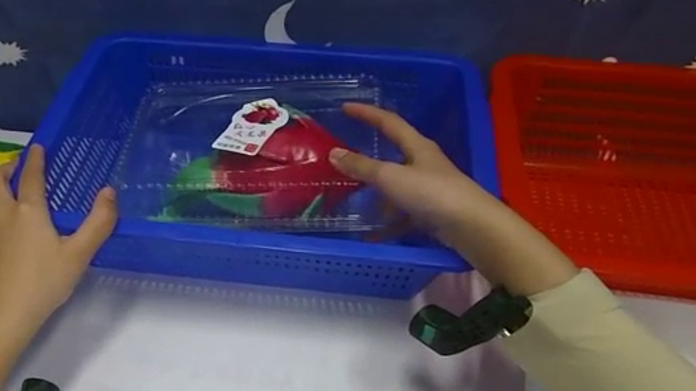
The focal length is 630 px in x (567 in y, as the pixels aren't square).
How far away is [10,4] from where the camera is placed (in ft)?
1.816

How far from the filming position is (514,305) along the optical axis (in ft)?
1.238

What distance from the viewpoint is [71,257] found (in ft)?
1.257

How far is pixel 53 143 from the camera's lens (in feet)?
1.549

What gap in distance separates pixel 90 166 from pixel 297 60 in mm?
220

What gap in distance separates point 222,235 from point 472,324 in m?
0.217

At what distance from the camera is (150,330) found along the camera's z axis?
0.469 m

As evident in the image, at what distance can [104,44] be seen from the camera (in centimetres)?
57.1

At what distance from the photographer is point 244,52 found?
1.990ft

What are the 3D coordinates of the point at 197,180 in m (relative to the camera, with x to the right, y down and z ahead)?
(-0.120, -0.014, 0.508)

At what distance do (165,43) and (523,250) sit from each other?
1.298ft

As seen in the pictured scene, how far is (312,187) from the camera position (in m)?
0.496

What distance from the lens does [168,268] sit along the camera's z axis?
0.518 m

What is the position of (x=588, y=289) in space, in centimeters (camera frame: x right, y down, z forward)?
(12.6, 5.6, 35.4)

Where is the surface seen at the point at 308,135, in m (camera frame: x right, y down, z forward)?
(-0.032, -0.052, 0.517)
